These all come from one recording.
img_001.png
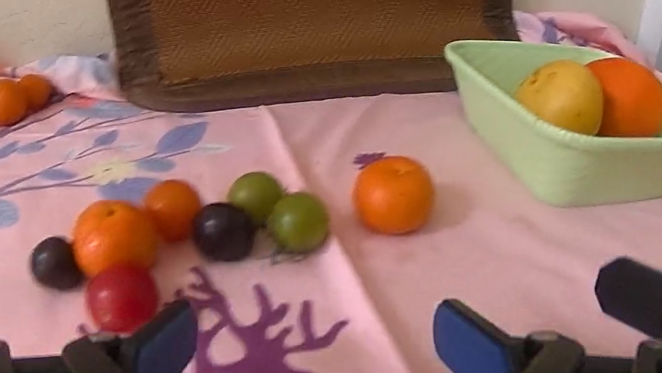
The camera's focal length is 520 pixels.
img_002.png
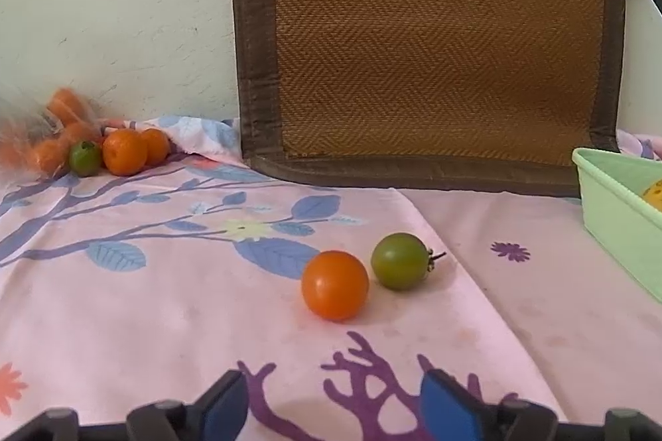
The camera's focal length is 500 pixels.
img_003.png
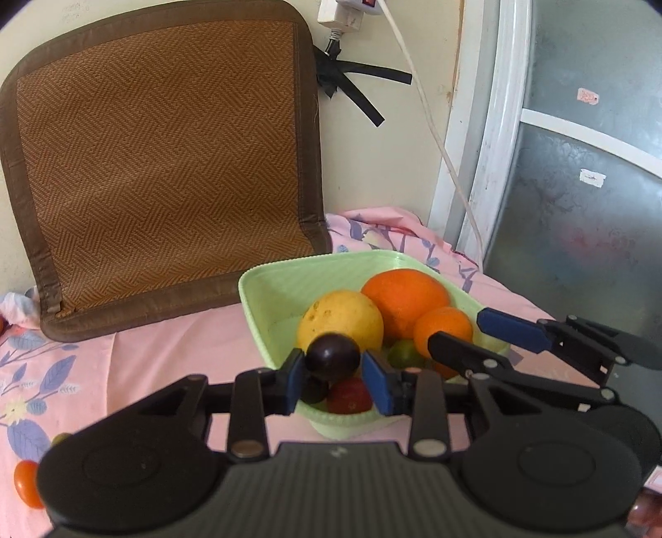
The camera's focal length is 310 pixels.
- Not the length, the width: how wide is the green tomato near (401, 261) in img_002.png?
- 2.9 cm or so.
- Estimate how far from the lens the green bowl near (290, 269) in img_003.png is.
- The camera is 27.2 cm from the green bowl near (290, 269) in img_003.png.
